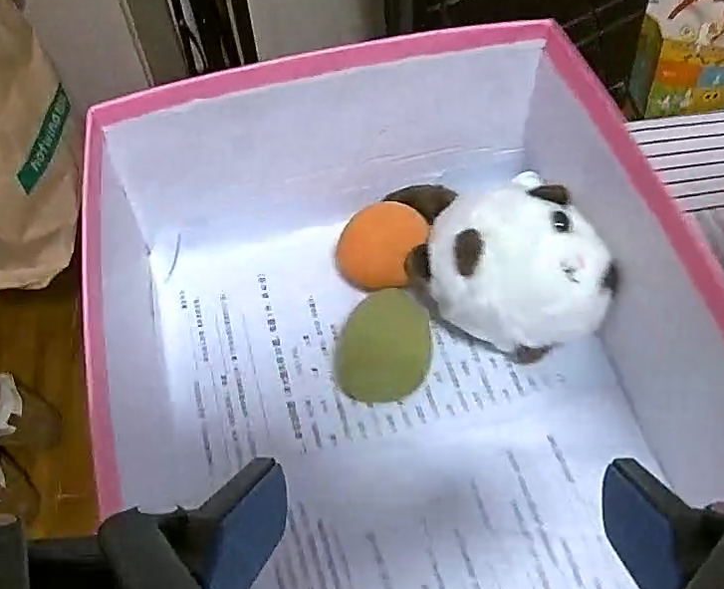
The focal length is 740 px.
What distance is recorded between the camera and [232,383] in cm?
33.3

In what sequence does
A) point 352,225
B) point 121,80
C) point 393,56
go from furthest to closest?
point 121,80, point 352,225, point 393,56

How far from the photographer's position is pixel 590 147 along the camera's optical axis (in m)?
0.29

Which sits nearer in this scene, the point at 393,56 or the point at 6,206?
the point at 393,56

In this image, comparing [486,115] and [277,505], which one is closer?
[277,505]

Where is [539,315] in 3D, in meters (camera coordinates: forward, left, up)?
(0.290, -0.070, -0.008)

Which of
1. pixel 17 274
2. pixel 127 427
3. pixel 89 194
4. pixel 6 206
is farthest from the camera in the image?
pixel 17 274

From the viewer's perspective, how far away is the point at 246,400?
0.33m

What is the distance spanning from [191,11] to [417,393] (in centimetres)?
115.4

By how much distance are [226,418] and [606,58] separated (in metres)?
0.87

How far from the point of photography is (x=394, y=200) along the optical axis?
36.6cm

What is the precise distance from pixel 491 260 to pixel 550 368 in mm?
71

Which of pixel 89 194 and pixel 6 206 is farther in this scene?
pixel 6 206

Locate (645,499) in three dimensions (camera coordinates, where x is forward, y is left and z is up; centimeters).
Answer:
(12.1, -5.0, -3.6)

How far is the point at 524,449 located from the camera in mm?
307

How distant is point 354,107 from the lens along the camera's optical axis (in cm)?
32.0

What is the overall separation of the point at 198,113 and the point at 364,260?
3.83 inches

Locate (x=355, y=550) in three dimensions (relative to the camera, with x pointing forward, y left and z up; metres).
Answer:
(0.288, 0.004, -0.103)

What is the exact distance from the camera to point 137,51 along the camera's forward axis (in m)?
1.17

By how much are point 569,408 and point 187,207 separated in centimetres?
19.8

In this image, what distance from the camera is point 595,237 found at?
291mm

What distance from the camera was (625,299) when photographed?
0.29 m

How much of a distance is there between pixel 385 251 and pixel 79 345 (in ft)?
3.05
